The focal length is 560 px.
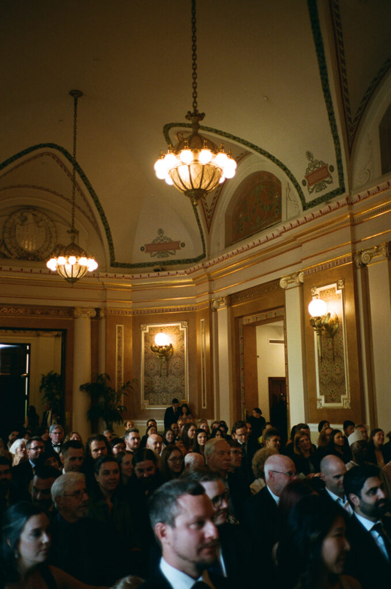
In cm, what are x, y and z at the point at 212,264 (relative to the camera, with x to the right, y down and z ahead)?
(37, -67, 1246)

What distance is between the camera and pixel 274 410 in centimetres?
1327

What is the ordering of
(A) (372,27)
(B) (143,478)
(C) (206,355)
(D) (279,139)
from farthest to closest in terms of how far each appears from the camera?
(C) (206,355)
(D) (279,139)
(A) (372,27)
(B) (143,478)

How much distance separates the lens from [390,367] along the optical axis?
26.1 feet

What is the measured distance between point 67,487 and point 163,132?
8.59 metres

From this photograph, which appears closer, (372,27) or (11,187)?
(372,27)

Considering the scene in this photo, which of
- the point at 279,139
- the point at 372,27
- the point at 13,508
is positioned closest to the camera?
the point at 13,508

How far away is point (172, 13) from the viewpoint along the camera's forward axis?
7.87 meters

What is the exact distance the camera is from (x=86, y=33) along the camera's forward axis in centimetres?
842

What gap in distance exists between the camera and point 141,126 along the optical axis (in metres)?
10.9

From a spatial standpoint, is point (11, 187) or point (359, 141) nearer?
point (359, 141)

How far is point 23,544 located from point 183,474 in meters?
1.00

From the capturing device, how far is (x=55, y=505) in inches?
135

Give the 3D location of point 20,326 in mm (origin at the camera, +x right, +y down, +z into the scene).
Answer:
(-3981, 740, 12781)

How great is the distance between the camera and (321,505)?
2314mm

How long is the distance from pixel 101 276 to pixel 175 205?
2.45 m

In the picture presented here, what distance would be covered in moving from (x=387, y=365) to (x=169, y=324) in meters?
6.29

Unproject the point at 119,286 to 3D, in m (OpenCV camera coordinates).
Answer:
(-1.83, -0.19, 13.52)

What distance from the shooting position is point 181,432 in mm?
9141

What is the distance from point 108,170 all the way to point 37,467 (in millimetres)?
9228

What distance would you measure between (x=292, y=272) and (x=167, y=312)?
13.5ft

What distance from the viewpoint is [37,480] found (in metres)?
4.07

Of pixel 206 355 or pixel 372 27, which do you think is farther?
pixel 206 355
